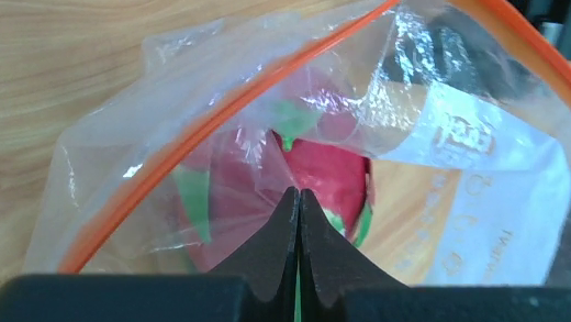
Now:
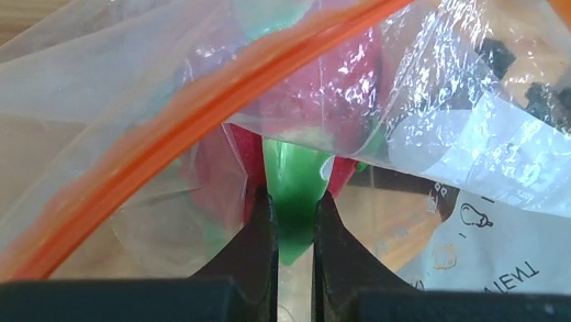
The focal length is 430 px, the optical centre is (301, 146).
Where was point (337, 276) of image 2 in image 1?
on the gripper
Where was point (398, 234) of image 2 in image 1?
[426, 204]
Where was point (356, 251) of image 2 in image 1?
on the gripper
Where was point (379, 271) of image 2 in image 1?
on the gripper
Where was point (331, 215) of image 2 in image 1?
on the gripper
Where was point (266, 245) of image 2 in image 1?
on the gripper
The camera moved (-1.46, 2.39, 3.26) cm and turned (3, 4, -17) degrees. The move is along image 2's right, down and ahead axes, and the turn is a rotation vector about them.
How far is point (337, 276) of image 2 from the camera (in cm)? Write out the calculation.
Same point in image 1: it moves with the camera, so can't triangulate
Depth ≈ 7.9 cm
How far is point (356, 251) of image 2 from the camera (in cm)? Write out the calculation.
Same point in image 1: it moves with the camera, so can't triangulate
Depth ≈ 9.4 cm
